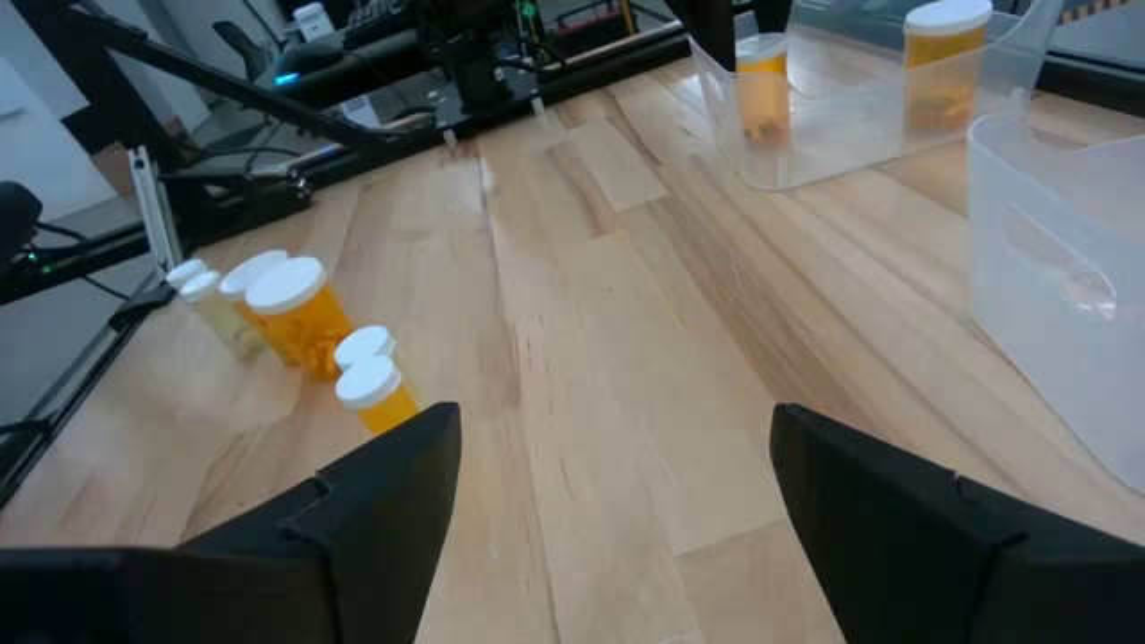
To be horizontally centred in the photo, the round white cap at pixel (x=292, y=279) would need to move right.
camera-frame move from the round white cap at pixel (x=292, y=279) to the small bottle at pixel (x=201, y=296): 9.0 cm to the left, 0.6 cm down and 5.9 cm forward
